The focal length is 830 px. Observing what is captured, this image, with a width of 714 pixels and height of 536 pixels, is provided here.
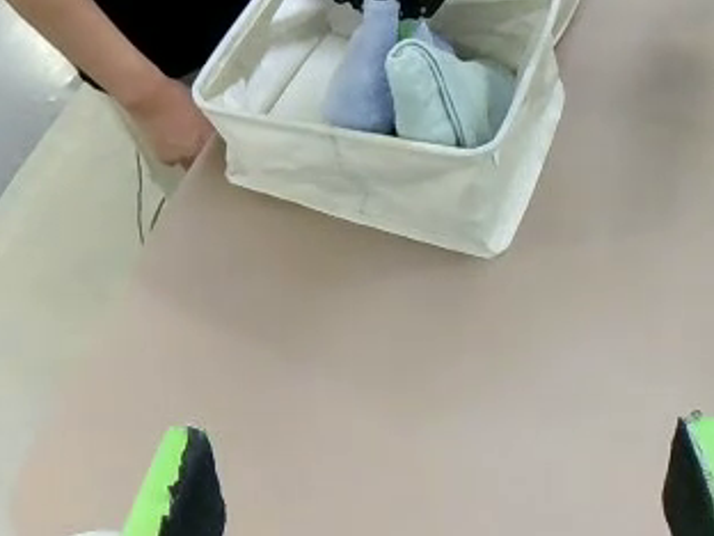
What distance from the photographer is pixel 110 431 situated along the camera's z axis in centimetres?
67.2

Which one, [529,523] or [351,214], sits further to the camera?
[351,214]

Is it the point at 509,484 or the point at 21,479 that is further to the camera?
the point at 21,479

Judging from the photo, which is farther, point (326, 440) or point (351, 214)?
point (351, 214)

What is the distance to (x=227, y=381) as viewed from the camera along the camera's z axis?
682mm

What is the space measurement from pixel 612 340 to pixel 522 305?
80mm

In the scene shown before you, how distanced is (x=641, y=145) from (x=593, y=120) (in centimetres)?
5.3

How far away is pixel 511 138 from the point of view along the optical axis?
0.641 metres

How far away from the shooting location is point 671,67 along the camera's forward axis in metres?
0.785

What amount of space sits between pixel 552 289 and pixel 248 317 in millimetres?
260

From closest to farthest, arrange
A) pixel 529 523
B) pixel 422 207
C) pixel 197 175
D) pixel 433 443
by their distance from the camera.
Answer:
pixel 529 523, pixel 433 443, pixel 422 207, pixel 197 175

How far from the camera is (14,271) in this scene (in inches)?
74.65

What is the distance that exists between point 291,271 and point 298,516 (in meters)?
0.217

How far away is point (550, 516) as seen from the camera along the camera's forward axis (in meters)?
0.590

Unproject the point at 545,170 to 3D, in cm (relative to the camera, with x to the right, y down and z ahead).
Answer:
(17.2, -8.9, 74.3)

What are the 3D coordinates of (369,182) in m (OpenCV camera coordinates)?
(0.010, -0.071, 0.682)

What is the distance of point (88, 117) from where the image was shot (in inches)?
83.76

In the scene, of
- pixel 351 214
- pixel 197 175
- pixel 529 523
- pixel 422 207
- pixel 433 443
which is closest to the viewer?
pixel 529 523

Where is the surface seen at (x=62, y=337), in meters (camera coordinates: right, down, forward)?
(-0.660, 0.160, 1.781)

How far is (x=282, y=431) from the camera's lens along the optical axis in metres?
0.654

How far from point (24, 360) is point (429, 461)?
4.571ft

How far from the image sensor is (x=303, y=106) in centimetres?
81.0

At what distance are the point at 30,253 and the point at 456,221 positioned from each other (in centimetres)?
151.8
